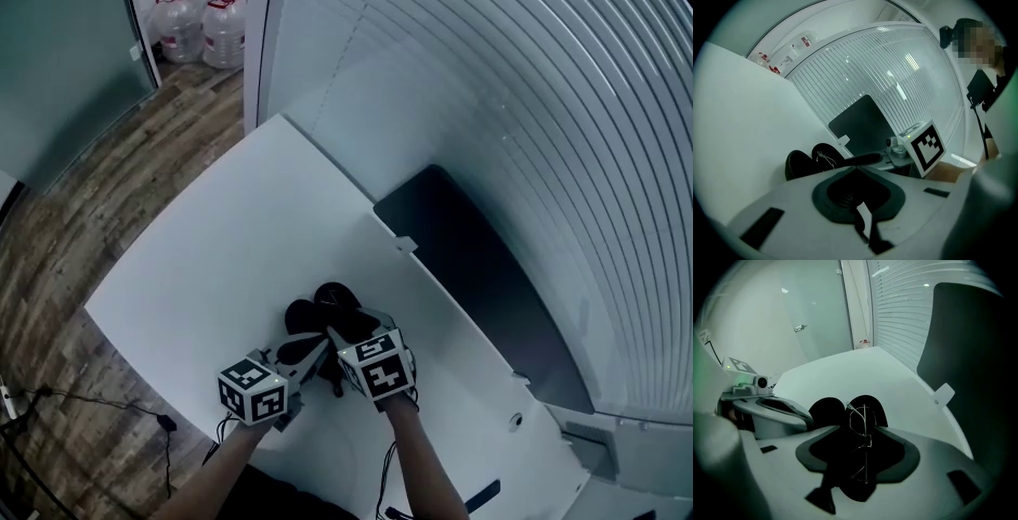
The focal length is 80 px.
### Please tell me the depth of the surface at 854,59 as seen from the camera. Give it in centimetres. Round it. Just the number.
30

### What's the depth to the surface at 797,86? Give it in centimetres. Round it. Just the number.
29

### As seen in the photo, which lies farther from the camera: the surface at 892,96 or the surface at 792,111?
surface at 892,96

### closer to camera: the surface at 822,102 or the surface at 906,127?
surface at 822,102

### What's the distance from my viewpoint to the surface at 838,119? Give it in centimetres. Round it. Just the number.
31

### The surface at 854,59 is how far from the surface at 797,86? Give it in centimetres. Round it. Just the number.
31

